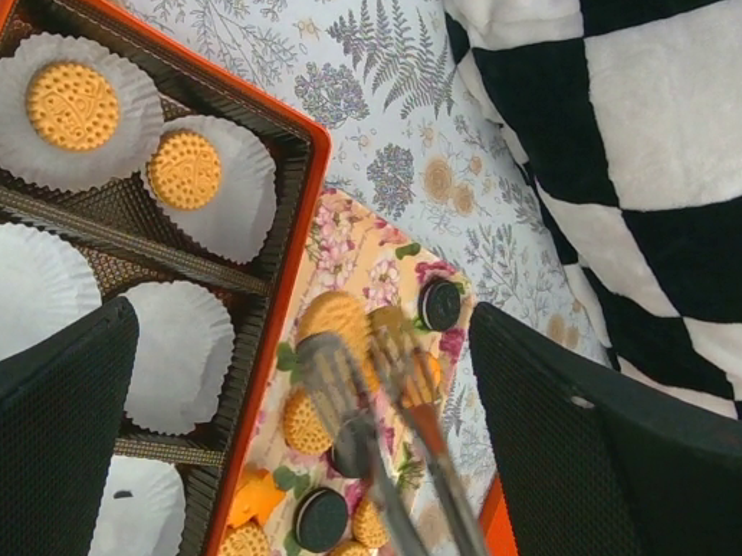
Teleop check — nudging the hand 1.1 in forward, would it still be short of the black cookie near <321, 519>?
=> yes
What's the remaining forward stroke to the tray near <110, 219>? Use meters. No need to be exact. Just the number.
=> 0.15
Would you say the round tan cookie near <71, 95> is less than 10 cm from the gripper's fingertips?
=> no
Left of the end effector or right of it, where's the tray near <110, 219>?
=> left
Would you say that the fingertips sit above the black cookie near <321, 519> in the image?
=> yes
